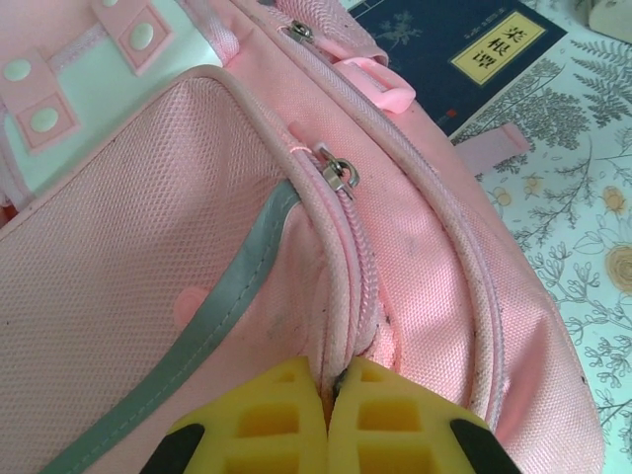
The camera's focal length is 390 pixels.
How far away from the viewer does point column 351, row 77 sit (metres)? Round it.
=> 0.16 m.
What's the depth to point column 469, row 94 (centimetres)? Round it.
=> 29 cm.
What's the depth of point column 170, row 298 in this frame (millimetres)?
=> 121 mm.
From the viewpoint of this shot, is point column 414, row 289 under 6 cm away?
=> No.
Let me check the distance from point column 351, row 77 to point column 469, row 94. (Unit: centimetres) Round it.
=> 17 cm.
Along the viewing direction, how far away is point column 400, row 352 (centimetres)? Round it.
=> 10 cm.
